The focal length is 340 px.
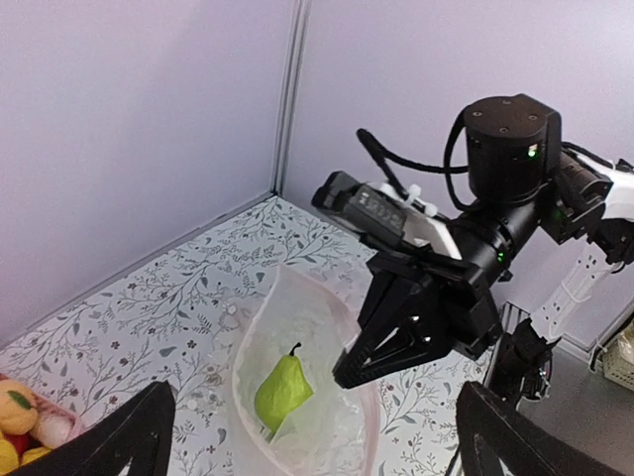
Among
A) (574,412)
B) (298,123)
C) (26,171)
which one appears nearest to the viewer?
(26,171)

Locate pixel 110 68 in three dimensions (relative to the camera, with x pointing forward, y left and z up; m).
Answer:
(0.446, 0.338, 0.273)

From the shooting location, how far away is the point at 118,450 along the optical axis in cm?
6.0

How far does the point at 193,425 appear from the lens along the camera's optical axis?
429mm

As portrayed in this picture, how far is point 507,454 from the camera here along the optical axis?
0.200ft

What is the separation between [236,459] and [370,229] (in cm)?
41.4

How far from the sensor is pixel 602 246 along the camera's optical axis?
372 mm

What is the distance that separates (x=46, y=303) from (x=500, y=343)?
95.3 cm

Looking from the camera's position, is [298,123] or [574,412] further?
[298,123]

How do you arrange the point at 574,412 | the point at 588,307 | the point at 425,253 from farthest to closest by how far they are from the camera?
the point at 588,307 → the point at 574,412 → the point at 425,253

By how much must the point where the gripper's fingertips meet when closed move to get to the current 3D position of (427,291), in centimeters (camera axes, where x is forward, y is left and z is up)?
(10.3, -6.9, 1.7)

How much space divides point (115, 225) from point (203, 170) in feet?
0.80

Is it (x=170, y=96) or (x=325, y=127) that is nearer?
(x=170, y=96)

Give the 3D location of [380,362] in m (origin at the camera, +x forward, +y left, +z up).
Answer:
(0.215, -0.045, -0.087)

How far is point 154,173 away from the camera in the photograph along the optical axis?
0.63 m

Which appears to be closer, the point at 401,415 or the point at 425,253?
the point at 425,253

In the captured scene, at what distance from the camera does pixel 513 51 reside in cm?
52.1

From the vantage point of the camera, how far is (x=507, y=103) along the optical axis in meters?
0.20

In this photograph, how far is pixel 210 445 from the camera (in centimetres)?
41.0

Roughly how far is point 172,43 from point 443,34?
539mm

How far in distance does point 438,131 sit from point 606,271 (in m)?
0.46

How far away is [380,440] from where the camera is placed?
456 mm

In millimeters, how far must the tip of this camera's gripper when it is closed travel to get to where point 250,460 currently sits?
423

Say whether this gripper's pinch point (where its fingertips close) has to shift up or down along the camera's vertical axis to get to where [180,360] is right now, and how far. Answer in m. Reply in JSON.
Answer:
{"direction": "down", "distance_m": 0.163}

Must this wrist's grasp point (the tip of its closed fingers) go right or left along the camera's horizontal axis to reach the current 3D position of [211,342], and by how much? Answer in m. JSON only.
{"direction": "left", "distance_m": 0.181}

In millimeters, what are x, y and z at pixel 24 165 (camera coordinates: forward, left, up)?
(388, 454, 107)

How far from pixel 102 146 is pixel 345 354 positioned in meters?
0.54
